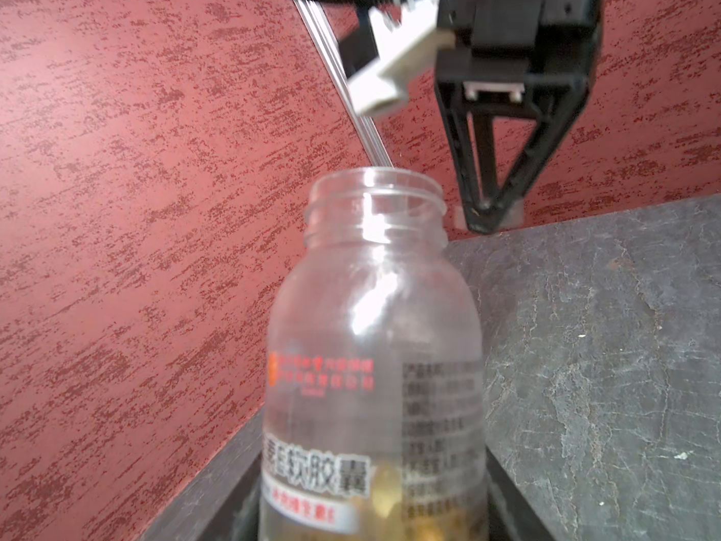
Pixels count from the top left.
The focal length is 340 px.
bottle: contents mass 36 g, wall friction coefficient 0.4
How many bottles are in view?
Just one
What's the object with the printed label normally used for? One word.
Storage
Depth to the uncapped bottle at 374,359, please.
0.062 meters.
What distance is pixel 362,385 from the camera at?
0.061 meters.
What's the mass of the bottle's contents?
The bottle's contents have a mass of 36 g.
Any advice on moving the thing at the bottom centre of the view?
Keep it upright, grip gently
